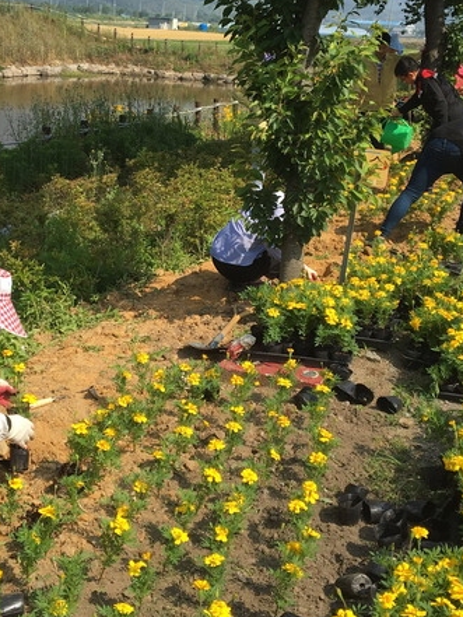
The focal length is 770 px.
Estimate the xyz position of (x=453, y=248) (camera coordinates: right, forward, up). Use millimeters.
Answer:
(1948, 6795, 532)

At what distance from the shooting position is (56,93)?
24.4 metres

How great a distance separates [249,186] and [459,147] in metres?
2.32

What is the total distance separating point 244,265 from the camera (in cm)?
604

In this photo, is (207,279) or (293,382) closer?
(293,382)

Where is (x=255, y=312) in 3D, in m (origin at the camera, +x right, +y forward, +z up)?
(0.16, 5.40, -0.03)

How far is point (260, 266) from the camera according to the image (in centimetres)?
613

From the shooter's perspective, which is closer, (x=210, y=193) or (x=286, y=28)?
(x=286, y=28)

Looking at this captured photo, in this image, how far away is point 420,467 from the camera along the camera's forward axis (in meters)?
4.11

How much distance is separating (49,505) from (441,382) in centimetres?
258

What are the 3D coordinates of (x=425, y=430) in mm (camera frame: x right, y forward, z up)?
(1112, 4467, -694)

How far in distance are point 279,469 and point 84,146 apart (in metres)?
8.47

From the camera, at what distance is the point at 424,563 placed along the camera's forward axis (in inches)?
117

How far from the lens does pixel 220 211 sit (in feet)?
25.7

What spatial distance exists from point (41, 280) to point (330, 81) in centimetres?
285

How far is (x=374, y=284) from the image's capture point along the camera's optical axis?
208 inches

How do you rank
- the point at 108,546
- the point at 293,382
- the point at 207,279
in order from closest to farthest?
the point at 108,546
the point at 293,382
the point at 207,279

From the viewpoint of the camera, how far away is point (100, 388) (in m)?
4.65

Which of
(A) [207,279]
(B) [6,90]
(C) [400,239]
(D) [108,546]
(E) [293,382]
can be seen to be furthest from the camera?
(B) [6,90]

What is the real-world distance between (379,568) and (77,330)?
332cm

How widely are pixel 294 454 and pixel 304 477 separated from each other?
198 millimetres

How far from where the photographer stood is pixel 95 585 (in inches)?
126
